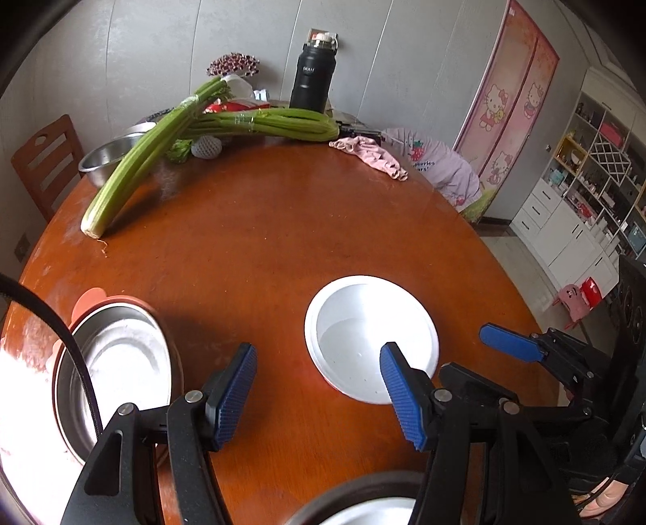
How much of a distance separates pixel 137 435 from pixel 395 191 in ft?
1.684

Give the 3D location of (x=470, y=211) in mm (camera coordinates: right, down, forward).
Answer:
(1415, -663, 1955)

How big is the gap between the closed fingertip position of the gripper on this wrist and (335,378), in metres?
0.038

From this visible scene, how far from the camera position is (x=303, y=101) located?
0.540 metres

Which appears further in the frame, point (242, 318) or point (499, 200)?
point (499, 200)

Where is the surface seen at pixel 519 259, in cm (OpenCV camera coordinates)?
(214.8, -24.3, 203.5)

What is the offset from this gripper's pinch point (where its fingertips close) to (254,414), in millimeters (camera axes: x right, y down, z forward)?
(-52, 71, 44)

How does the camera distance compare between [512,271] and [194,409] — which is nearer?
[194,409]

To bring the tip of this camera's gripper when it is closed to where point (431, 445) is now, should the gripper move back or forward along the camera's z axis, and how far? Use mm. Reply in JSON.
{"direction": "back", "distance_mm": 70}

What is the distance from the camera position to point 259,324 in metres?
0.227

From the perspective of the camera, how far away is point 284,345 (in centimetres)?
21.9

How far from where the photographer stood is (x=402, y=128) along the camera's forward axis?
0.998 m

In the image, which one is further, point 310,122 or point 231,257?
point 310,122

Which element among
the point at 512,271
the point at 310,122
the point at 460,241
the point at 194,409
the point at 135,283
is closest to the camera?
the point at 194,409

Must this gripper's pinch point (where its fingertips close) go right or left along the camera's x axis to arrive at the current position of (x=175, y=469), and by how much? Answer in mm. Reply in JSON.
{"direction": "left", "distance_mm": 39}

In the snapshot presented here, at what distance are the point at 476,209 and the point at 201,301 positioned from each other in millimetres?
2443

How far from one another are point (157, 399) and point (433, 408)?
17.3 centimetres

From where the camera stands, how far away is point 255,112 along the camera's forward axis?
0.413 metres

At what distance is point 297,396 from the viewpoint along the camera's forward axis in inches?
7.53

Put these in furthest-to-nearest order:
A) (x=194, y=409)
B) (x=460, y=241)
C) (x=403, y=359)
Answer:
(x=460, y=241) → (x=403, y=359) → (x=194, y=409)

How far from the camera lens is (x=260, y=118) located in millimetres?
420

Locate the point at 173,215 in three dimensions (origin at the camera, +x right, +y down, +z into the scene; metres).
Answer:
(-0.209, -0.096, 0.299)

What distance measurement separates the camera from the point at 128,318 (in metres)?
0.161

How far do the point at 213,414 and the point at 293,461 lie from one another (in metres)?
0.129

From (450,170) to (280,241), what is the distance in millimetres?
1158

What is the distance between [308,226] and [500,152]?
2.090m

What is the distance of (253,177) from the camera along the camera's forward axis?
0.390 meters
